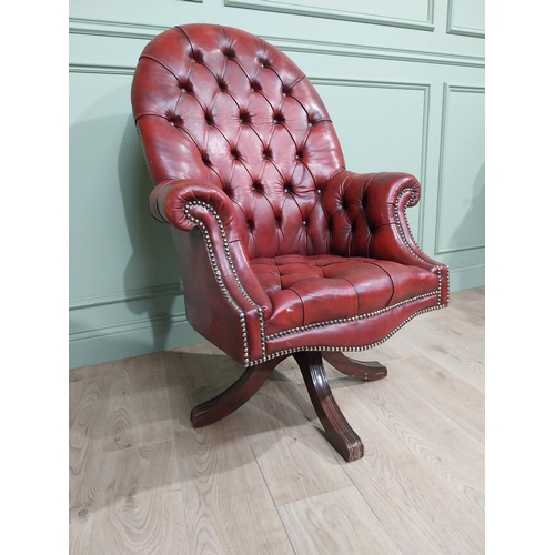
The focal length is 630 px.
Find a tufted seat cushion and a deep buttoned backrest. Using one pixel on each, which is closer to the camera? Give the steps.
Tufted seat cushion: at (335, 288), depth ≈ 154.2 cm
Deep buttoned backrest: at (239, 131), depth ≈ 196.4 cm
Compare the depths: 154.2 < 196.4
Closer to the camera: tufted seat cushion
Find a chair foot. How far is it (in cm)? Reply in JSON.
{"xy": [329, 406], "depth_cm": 174.8}
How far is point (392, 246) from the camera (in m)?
1.767
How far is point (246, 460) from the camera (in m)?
1.673
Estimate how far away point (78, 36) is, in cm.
208.0
